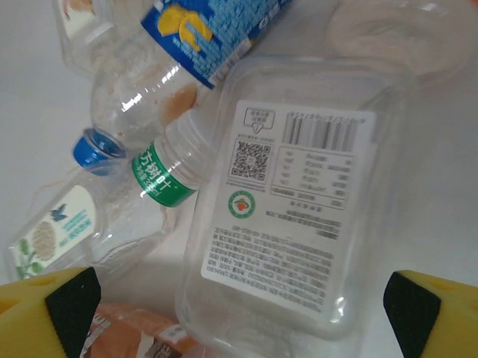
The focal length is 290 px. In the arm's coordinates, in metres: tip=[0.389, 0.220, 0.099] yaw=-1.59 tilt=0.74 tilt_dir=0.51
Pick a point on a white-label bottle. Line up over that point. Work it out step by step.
White-label bottle: at (71, 224)
Where the gripper would land: (273, 270)
Offset right in the image ≈ -0.116 m
Offset up in the image ≈ 0.019 m
Image right, in the arm's axes = (cos(yaw), sin(yaw)) = (cos(-1.59), sin(-1.59)) = (-0.019, -1.000)
Image up, in the arm's axes = (-sin(yaw), cos(yaw)) = (1.000, -0.019)
Move = offset right × image right + offset up × image up = -0.116 × (-0.019, -1.000) + 0.019 × (1.000, -0.019) = (0.021, 0.116) m
New position = tip + move = (0.389, 0.220) + (0.021, 0.116) = (0.410, 0.336) m
Length of the move = √(0.021² + 0.116²) = 0.118 m
Lined up before moving (within 0.02 m)? 0.118 ≥ 0.02, so no
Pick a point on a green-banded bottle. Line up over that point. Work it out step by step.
Green-banded bottle: at (164, 177)
Where the gripper would land: (273, 270)
Offset right in the image ≈ -0.063 m
Offset up in the image ≈ 0.044 m
Image right, in the arm's axes = (cos(yaw), sin(yaw)) = (cos(-1.59), sin(-1.59)) = (-0.019, -1.000)
Image up, in the arm's axes = (-sin(yaw), cos(yaw)) = (1.000, -0.019)
Move = offset right × image right + offset up × image up = -0.063 × (-0.019, -1.000) + 0.044 × (1.000, -0.019) = (0.045, 0.062) m
New position = tip + move = (0.389, 0.220) + (0.045, 0.062) = (0.434, 0.282) m
Length of the move = √(0.045² + 0.062²) = 0.077 m
Lined up before moving (within 0.02 m)? 0.077 ≥ 0.02, so no
